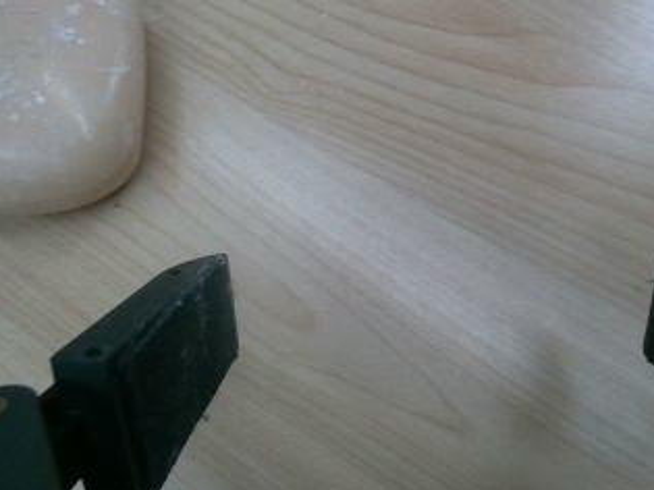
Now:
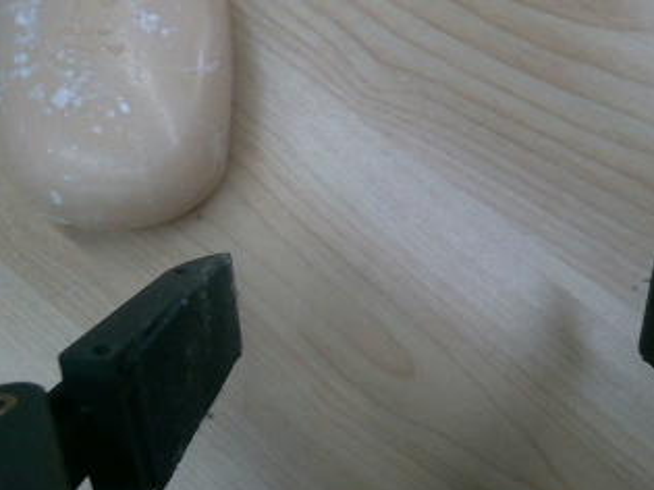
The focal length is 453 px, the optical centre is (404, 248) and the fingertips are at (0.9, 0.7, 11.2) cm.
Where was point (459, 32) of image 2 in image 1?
[350, 44]
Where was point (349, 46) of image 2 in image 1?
[255, 60]
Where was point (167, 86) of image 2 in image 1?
[80, 82]
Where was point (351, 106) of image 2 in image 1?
[256, 107]
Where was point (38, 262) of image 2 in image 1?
out of view
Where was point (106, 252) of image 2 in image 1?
[27, 241]
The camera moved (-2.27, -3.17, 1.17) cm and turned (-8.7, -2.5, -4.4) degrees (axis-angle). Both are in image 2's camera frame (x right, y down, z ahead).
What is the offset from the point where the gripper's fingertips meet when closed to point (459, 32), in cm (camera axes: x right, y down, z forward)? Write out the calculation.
Same point in image 1: (350, 44)
Lens distortion: small
With the camera's turn undone = (350, 44) rotated by (8.7, 2.5, 4.4) degrees = (386, -48)
Disparity in y = -48 - 32 = -80 px
Pixels from centre = -48 - 248 = -296 px
Depth = (focal length * move down - pixels from centre * move ahead) / disparity = (453 * (-3.17) - (-296) * 1.17) / (-80) = (-1436.01 - (-346.32)) / (-80) = -1089.69 / (-80) = 13.6 cm
Right of the camera = (x - centre x) * depth / focal length = (459 - 404) * 13.6 / 453 = 1.7 cm
Down from the camera = (y - centre y) * depth / focal length = (32 - 248) * 13.6 / 453 = -6.5 cm
From the fingertips = (right, down, depth) - fingertips = (1.7, -6.5, 13.6) - (0.9, 0.7, 11.2) = (0.8, -7.2, 2.4) cm
If I closed now, would that point be between the fingertips? no
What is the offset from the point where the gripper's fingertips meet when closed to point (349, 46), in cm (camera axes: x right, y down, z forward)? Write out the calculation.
Same point in image 1: (255, 60)
Lens distortion: small
With the camera's turn undone = (255, 60) rotated by (8.7, 2.5, 4.4) degrees = (284, -35)
Disparity in y = -35 - 46 = -81 px
Pixels from centre = -35 - 248 = -283 px
Depth = (focal length * move down - pixels from centre * move ahead) / disparity = (453 * (-3.17) - (-283) * 1.17) / (-81) = (-1436.01 - (-331.11)) / (-81) = -1104.9 / (-81) = 13.6 cm
Right of the camera = (x - centre x) * depth / focal length = (349 - 404) * 13.6 / 453 = -1.7 cm
Down from the camera = (y - centre y) * depth / focal length = (46 - 248) * 13.6 / 453 = -6.1 cm
From the fingertips = (right, down, depth) - fingertips = (-1.7, -6.1, 13.6) - (0.9, 0.7, 11.2) = (-2.6, -6.8, 2.4) cm
If I closed now, would that point be between the fingertips? no
